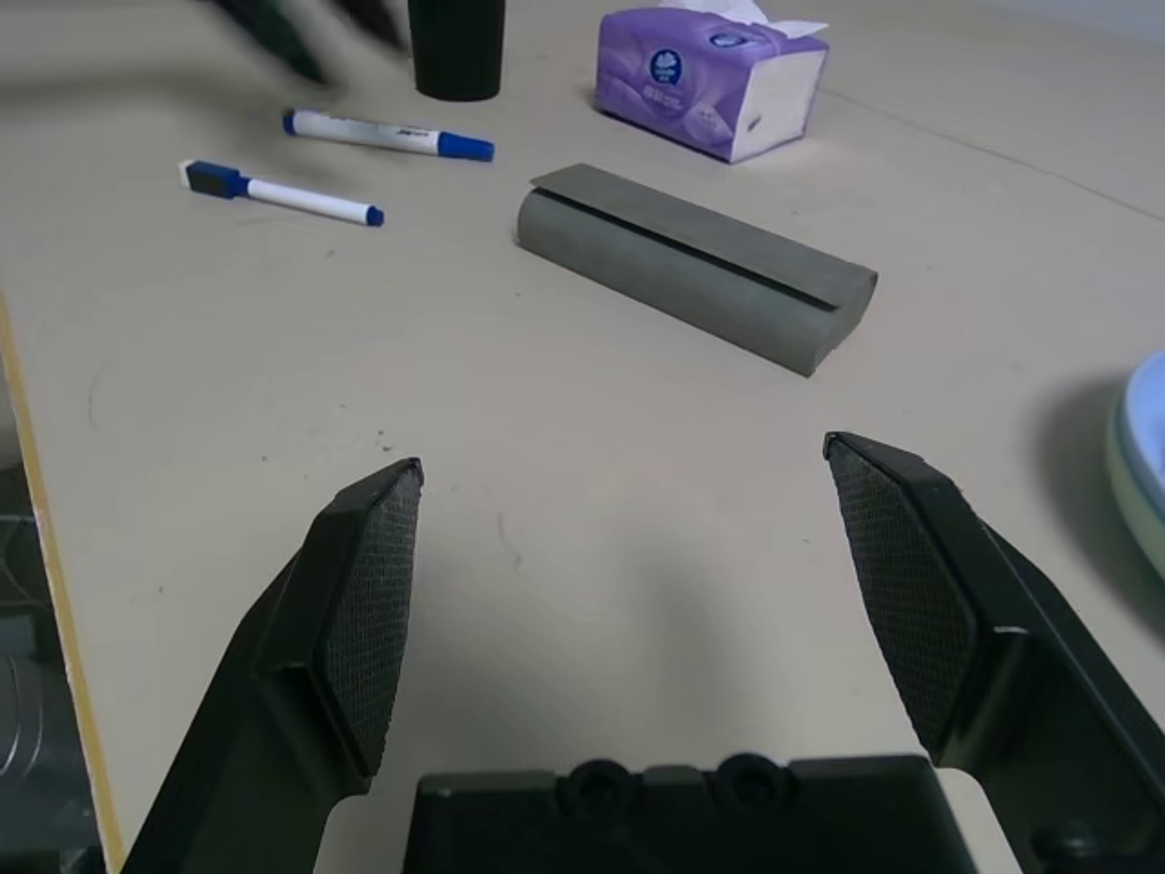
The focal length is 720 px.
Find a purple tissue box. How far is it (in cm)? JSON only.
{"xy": [714, 82], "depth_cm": 43.7}
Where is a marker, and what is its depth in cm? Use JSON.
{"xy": [204, 177], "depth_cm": 36.6}
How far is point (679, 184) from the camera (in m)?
0.428
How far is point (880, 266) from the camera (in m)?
0.368
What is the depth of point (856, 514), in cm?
11.8
